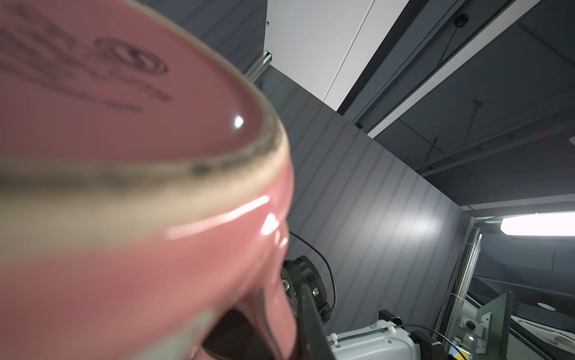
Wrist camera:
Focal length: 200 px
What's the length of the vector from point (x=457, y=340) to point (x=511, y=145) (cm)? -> Roughly 256.9 cm
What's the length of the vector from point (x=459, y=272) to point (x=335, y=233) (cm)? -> Roughly 47.5 cm
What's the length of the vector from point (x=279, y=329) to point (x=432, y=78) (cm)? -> Roughly 217.9 cm
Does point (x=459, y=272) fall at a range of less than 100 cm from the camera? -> Yes
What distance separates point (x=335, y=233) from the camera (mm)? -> Roughly 687 mm
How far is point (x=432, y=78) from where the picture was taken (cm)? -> Roughly 167.7 cm
